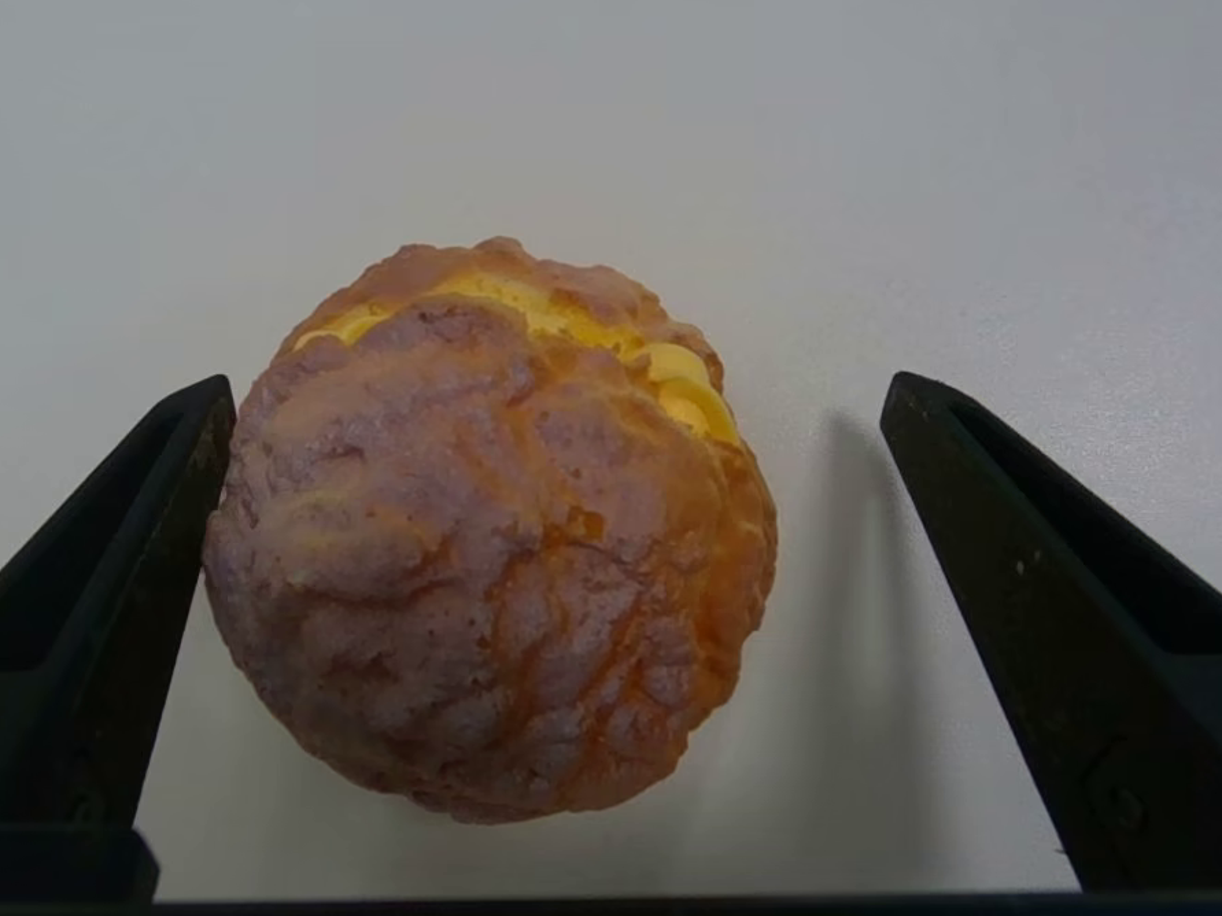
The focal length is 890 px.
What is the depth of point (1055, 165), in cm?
14.1
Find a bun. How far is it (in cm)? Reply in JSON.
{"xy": [491, 531], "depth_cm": 8.4}
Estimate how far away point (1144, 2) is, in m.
0.143
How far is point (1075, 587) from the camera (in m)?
0.083
